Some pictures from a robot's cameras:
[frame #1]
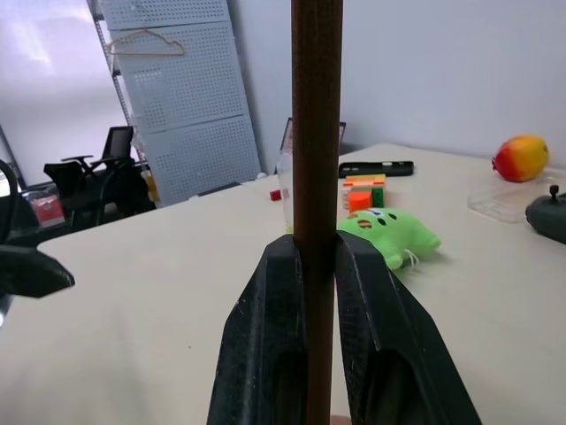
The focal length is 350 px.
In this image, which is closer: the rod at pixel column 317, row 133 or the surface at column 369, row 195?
The rod at pixel column 317, row 133
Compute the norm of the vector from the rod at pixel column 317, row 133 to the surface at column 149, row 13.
About 145.6 centimeters
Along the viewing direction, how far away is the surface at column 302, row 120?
About 8.4 centimeters
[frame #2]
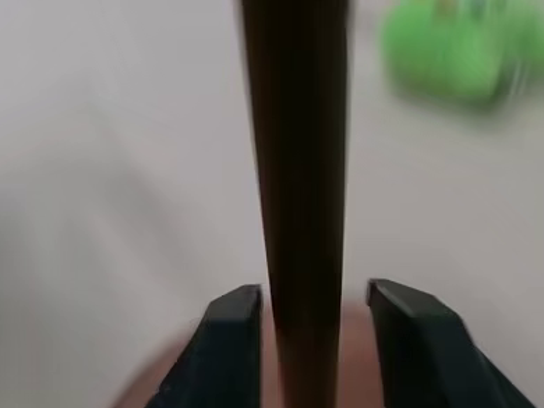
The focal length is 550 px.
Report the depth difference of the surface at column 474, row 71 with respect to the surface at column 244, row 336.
About 23.0 centimeters
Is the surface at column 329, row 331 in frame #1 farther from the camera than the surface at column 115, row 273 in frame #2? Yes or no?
No
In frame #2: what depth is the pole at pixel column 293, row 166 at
About 7.0 centimeters
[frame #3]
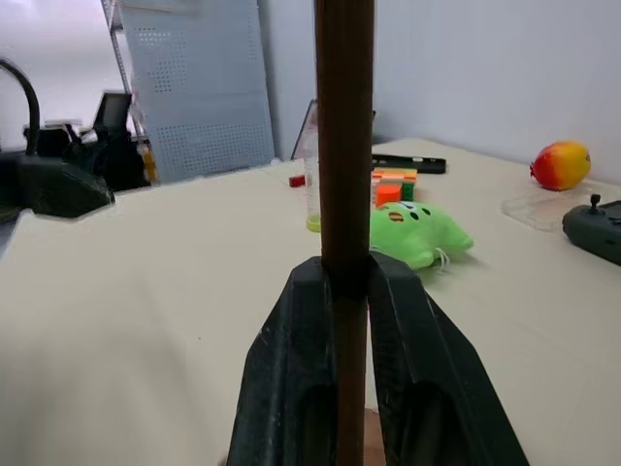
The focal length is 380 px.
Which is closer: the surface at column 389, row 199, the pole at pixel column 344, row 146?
The pole at pixel column 344, row 146
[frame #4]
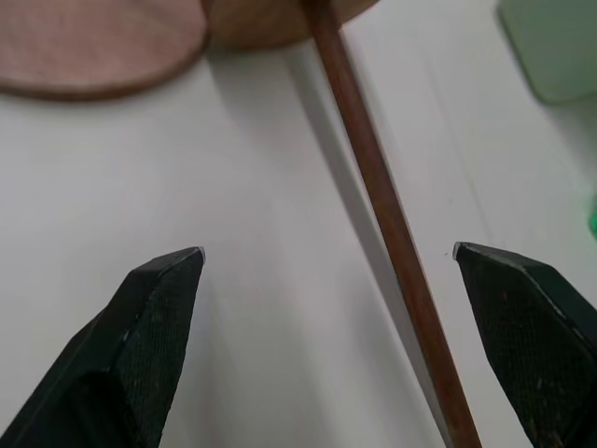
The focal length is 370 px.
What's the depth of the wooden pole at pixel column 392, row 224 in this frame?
About 15.4 centimeters
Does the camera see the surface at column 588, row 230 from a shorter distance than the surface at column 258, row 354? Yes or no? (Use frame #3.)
No
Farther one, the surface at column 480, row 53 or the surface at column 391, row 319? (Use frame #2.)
The surface at column 480, row 53
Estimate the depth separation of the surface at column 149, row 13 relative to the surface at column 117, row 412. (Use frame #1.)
About 101.9 centimeters
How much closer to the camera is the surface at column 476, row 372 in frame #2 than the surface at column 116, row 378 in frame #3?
19.1 centimeters
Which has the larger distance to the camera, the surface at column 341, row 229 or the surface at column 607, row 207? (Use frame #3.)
The surface at column 607, row 207
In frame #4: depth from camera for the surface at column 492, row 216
About 24.5 centimeters
